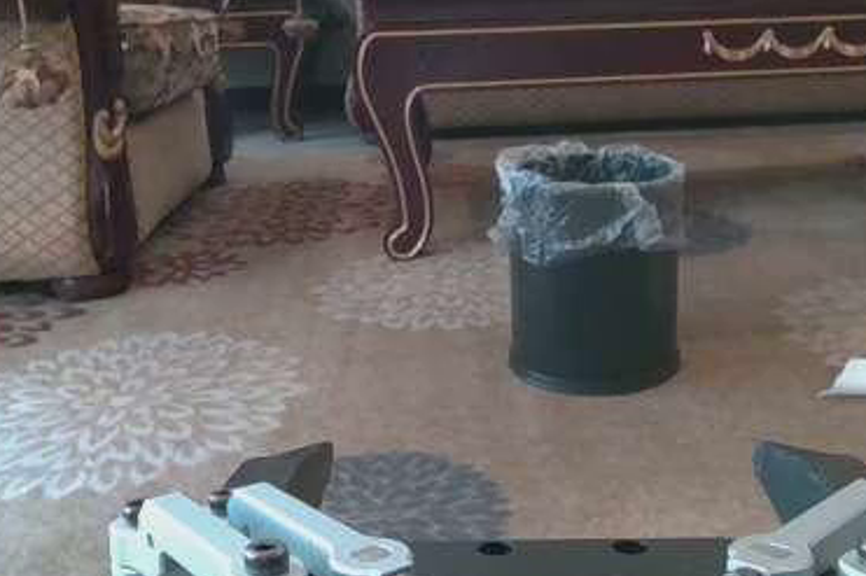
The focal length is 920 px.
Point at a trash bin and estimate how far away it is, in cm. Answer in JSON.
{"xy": [591, 215], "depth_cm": 107.1}
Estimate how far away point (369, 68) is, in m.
1.594
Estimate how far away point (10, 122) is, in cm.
140.3
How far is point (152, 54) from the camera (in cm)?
164.5
